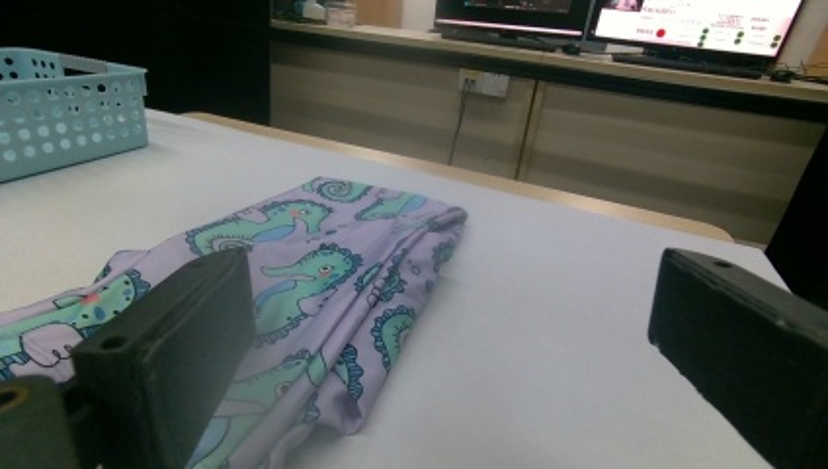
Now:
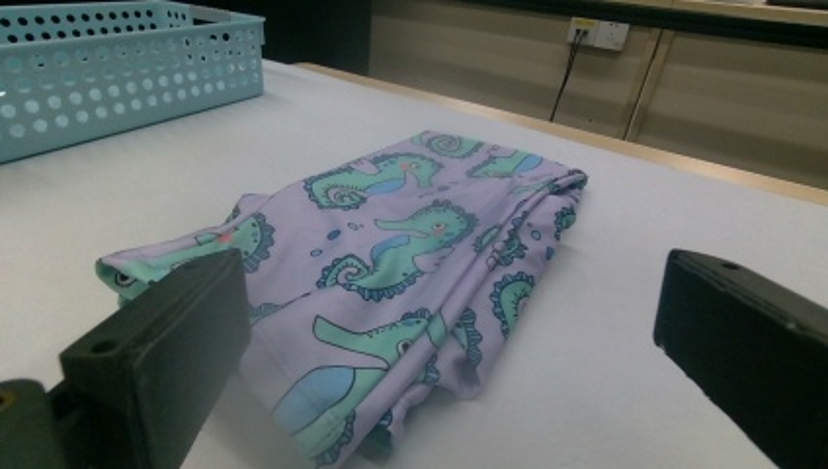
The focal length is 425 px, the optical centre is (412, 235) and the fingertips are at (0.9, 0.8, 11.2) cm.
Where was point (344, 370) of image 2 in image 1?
[218, 420]
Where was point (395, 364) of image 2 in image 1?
[273, 407]
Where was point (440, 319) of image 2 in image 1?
[320, 358]
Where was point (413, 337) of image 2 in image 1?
[292, 378]
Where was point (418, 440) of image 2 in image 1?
out of view
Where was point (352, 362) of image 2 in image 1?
[227, 411]
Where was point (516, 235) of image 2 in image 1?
[396, 272]
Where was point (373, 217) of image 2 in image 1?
[260, 265]
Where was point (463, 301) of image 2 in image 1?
[344, 339]
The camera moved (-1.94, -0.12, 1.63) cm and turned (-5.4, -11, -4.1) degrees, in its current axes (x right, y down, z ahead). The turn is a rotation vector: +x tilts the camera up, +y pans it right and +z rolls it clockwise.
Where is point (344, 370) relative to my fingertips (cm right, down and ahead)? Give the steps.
Same point in image 1: (218, 420)
Lens distortion: small
Without the rotation = (218, 420) rotated by (5.4, 11, 4.1) degrees = (304, 354)
Shift in x = 304 - 344 = -40 px
Pixels from centre = 304 - 412 = -108 px
Depth = (focal length * move right - pixels from centre * move ahead) / shift = (425 * (-1.94) - (-108) * 1.63) / (-40) = (-824.5 - (-176.04)) / (-40) = -648.46 / (-40) = 16.2 cm
Right of the camera = (x - centre x) * depth / focal length = (344 - 412) * 16.2 / 425 = -2.6 cm
Down from the camera = (y - centre y) * depth / focal length = (370 - 235) * 16.2 / 425 = 5.1 cm
From the fingertips = (right, down, depth) - fingertips = (-2.6, 5.1, 16.2) - (0.9, 0.8, 11.2) = (-3.5, 4.3, 5.0) cm
Would closing now pinch that exact spot? no
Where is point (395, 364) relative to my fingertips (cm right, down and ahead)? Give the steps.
Same point in image 1: (273, 407)
Lens distortion: small
Without the rotation = (273, 407) rotated by (5.4, 11, 4.1) degrees = (352, 349)
Shift in x = 352 - 395 = -43 px
Pixels from centre = 352 - 412 = -60 px
Depth = (focal length * move right - pixels from centre * move ahead) / shift = (425 * (-1.94) - (-60) * 1.63) / (-43) = (-824.5 - (-97.8)) / (-43) = -726.7 / (-43) = 16.9 cm
Right of the camera = (x - centre x) * depth / focal length = (395 - 412) * 16.9 / 425 = -0.7 cm
Down from the camera = (y - centre y) * depth / focal length = (364 - 235) * 16.9 / 425 = 5.1 cm
From the fingertips = (right, down, depth) - fingertips = (-0.7, 5.1, 16.9) - (0.9, 0.8, 11.2) = (-1.6, 4.3, 5.7) cm
Would closing now pinch that exact spot? no
